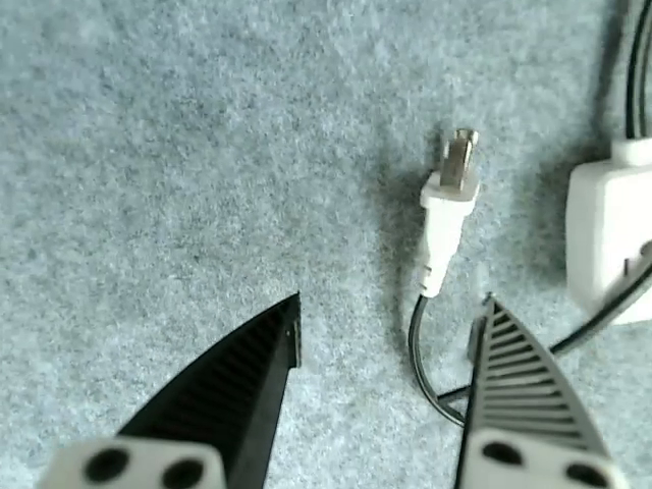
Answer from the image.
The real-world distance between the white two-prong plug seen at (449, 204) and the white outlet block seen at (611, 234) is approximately 0.05 meters.
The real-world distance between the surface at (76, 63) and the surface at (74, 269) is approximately 0.07 meters.
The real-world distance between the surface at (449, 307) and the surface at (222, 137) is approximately 0.10 meters.
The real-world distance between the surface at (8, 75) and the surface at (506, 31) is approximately 0.14 meters.
